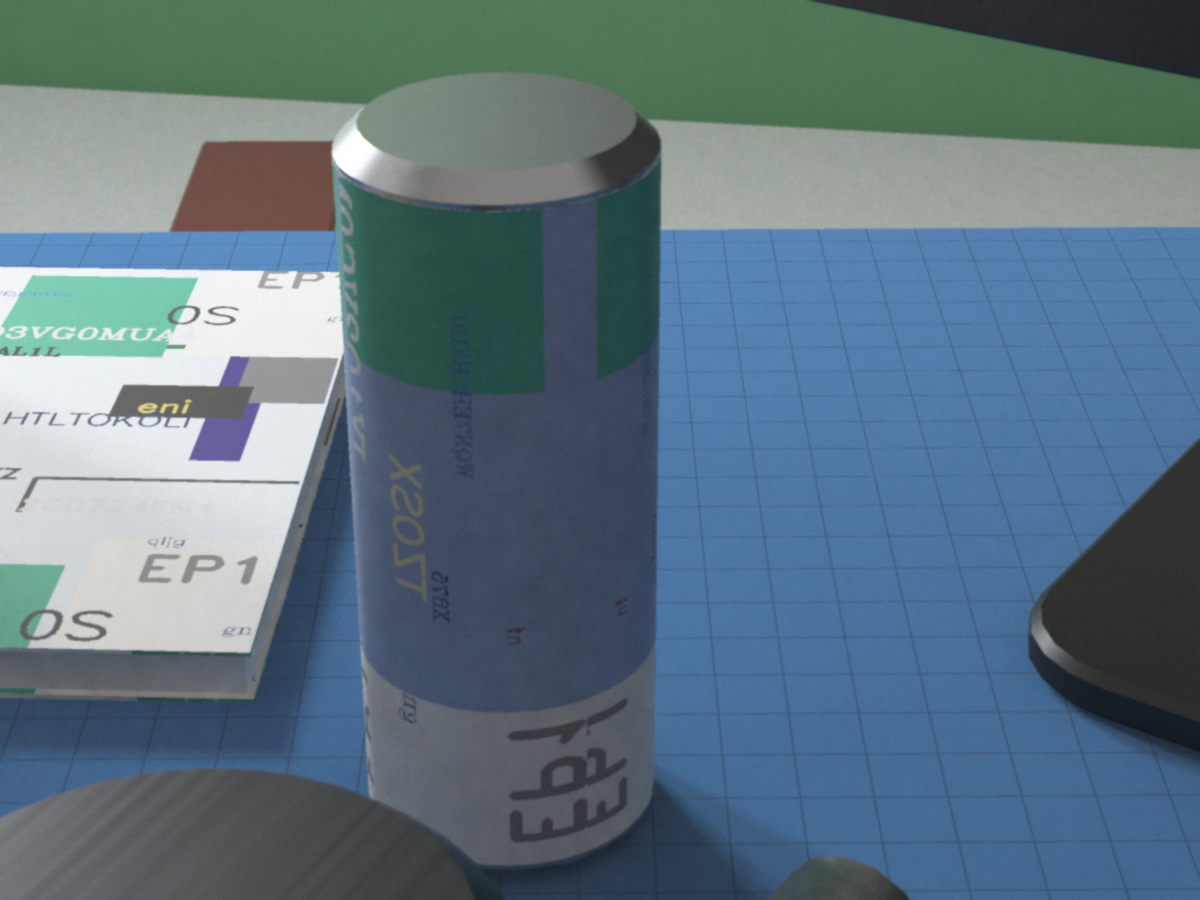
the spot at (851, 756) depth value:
45.9 cm
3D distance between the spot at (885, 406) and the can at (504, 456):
22.3 cm
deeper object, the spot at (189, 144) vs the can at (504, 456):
The spot at (189, 144)
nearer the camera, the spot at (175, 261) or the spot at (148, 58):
The spot at (175, 261)
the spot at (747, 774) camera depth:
45.4 cm
